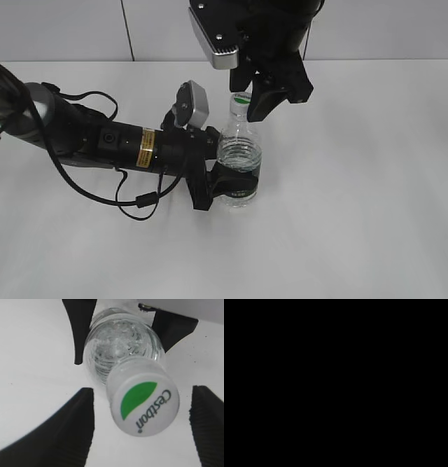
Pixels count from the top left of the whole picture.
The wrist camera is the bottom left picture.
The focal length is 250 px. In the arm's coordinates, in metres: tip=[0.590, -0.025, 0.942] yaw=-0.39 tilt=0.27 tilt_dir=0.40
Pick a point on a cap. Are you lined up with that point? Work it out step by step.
Cap: pixel (143, 403)
Spot straight below the gripper: (144, 406)
Error right in the picture ≈ -0.001 m
Error up in the picture ≈ 0.003 m
Picture right, in the arm's axes = (cos(yaw), sin(yaw)) = (cos(-0.39), sin(-0.39)) = (0.925, -0.380)
Picture up, in the arm's axes = (-sin(yaw), cos(yaw)) = (0.380, 0.925)
Move = error right · picture right + error up · picture up = -0.001 · (0.925, -0.380) + 0.003 · (0.380, 0.925) = (0.000, 0.003) m
Goal = tip + move = (0.590, -0.025) + (0.000, 0.003) = (0.590, -0.022) m
Length of the move = √(0.000² + 0.003²) = 0.003 m
Lined up (within 0.02 m)? 0.003 < 0.02, so yes
